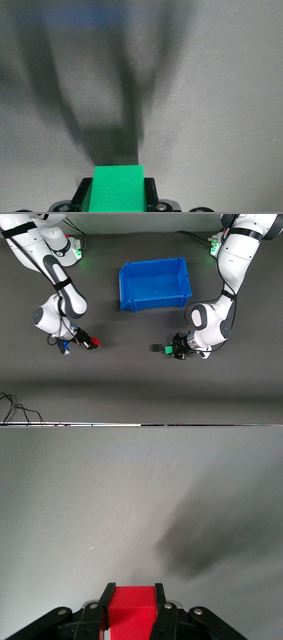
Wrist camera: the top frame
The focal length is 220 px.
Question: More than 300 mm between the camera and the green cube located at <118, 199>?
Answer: No

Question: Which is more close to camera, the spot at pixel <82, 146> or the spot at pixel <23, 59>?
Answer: spot at pixel <23, 59>

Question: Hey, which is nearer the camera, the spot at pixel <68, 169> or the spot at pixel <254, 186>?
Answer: spot at pixel <68, 169>

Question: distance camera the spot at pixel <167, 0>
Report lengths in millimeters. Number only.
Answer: 110

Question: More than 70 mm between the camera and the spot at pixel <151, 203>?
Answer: Yes

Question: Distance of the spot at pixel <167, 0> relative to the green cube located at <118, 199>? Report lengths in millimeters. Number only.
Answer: 113

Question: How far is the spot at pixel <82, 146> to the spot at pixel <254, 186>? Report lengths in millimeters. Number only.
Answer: 167

